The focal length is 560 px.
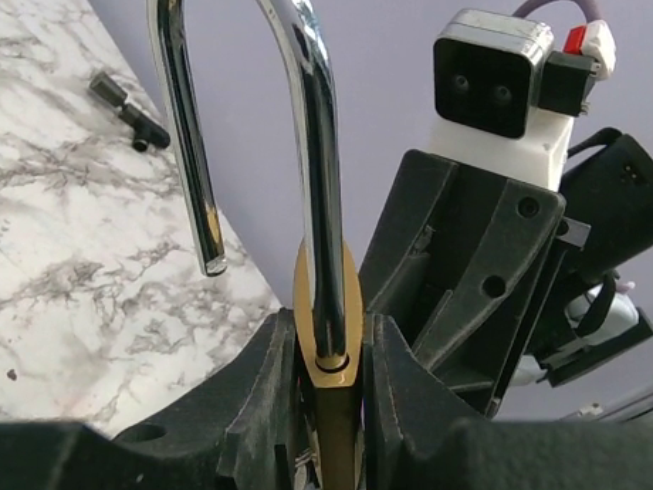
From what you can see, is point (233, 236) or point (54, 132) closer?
point (54, 132)

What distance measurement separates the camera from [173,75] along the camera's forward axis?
0.378ft

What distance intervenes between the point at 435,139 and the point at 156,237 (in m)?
0.525

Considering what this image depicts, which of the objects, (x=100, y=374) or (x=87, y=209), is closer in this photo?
(x=100, y=374)

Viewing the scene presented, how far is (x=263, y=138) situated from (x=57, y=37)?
0.990 ft

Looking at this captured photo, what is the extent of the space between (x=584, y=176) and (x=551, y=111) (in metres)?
0.073

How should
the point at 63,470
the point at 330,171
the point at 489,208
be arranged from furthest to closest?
the point at 489,208 > the point at 330,171 > the point at 63,470

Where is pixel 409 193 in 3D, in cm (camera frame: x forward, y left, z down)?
(21.5, -3.2, -2.0)

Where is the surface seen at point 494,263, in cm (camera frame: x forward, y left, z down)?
(19.2, -5.9, 0.6)

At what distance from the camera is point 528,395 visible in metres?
0.802

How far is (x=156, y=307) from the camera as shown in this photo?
0.629m

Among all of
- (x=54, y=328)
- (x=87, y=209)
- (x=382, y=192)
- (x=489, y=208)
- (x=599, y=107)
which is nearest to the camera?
(x=489, y=208)

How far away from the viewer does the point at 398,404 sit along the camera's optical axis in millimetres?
85

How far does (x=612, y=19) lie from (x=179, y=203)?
62.0 centimetres

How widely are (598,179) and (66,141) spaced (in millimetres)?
589

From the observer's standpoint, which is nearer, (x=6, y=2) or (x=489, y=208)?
(x=489, y=208)

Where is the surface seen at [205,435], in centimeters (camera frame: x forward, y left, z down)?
(7.3, 1.6, 2.5)

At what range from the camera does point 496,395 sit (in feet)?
0.724

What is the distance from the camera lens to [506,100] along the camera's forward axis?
0.215 meters

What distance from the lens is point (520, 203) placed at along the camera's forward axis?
19.9cm

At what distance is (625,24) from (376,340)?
2.414 feet

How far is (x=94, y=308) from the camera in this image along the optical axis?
1.815ft

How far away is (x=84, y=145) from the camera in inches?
26.78
